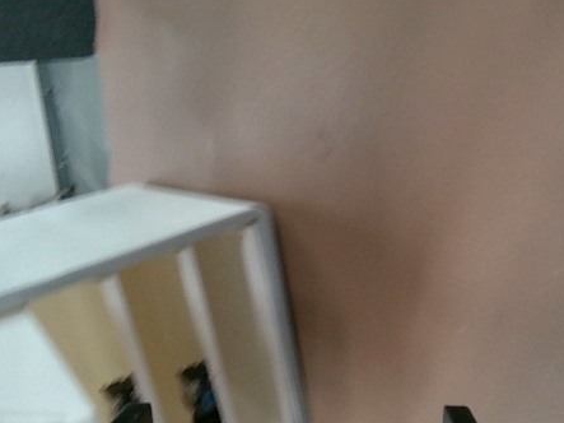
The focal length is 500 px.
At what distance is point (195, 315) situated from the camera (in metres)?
0.459

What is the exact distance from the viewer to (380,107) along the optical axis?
334 mm

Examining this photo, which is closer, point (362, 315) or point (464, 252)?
point (464, 252)

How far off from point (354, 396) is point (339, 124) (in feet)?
0.819

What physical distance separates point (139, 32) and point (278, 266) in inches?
13.52

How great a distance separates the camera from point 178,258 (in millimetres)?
439

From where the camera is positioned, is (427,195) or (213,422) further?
(213,422)

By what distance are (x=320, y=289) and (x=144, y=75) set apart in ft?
1.227

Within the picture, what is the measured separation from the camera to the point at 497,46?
0.838ft

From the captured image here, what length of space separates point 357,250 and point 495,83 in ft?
0.566

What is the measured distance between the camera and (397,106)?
1.054ft

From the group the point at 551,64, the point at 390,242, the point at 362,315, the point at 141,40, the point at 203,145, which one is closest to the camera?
the point at 551,64

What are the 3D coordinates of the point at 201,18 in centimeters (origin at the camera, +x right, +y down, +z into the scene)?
(-7.6, -18.5, 49.7)

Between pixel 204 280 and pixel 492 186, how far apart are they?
10.88 inches

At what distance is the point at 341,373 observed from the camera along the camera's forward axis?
0.454 meters

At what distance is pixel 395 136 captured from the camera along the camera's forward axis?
0.330m

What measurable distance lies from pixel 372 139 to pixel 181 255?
19.7 centimetres

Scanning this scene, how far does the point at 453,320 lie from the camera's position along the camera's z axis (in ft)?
1.062

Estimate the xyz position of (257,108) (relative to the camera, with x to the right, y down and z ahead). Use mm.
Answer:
(-21, -92, 456)

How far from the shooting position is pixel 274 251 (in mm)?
482

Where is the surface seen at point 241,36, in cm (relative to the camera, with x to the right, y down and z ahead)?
(-3.5, -15.3, 44.9)

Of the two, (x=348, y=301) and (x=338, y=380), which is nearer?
(x=348, y=301)

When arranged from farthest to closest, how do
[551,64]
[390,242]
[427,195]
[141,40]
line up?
[141,40] > [390,242] > [427,195] > [551,64]
